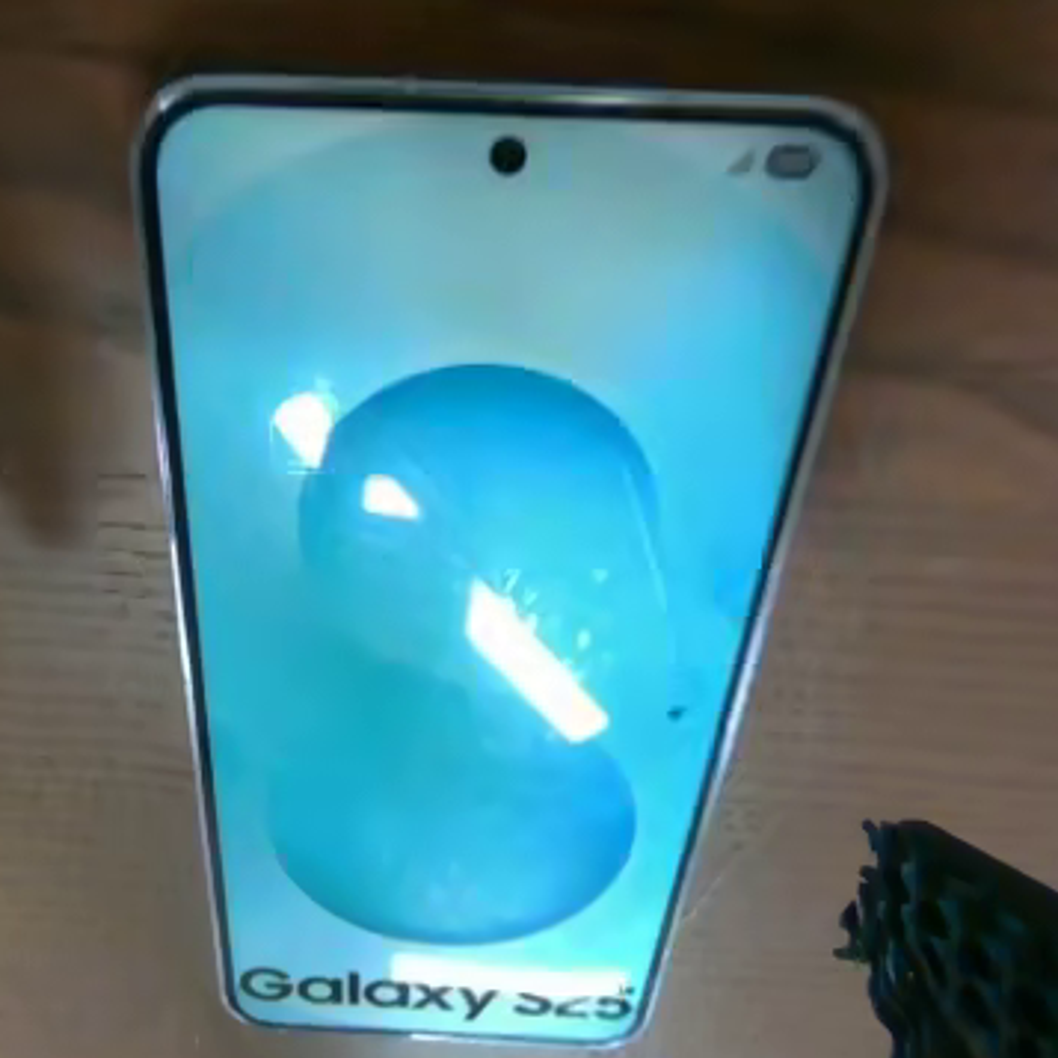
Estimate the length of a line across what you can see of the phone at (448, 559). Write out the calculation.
Real span ≈ 6.9 cm
Opposite edges: (173, 547), (774, 574)
Span in pixels = √((774 − 173)² + (574 − 547)²) = 602 px
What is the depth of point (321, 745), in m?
0.126
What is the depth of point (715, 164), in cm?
8.8
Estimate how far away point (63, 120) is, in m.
0.094
